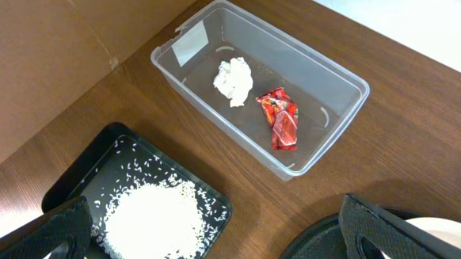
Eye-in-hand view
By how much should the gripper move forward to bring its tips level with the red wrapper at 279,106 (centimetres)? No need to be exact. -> 33
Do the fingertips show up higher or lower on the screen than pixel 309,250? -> higher
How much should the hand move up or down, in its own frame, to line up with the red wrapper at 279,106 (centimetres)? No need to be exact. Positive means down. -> 10
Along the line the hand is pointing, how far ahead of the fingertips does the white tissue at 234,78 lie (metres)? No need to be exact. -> 0.40
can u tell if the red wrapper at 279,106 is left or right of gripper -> right
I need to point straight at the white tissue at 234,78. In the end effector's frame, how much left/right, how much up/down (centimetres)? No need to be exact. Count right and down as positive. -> (3, 7)
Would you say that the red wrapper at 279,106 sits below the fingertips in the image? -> no
